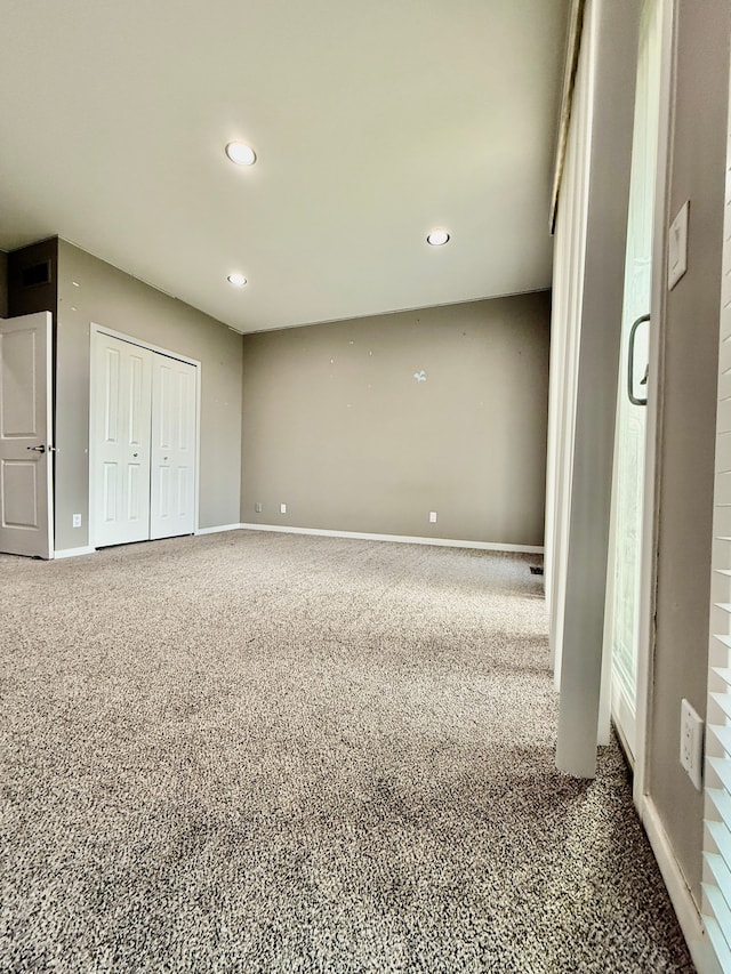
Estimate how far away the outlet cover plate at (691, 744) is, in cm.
62.5
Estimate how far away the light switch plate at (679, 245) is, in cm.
73.9
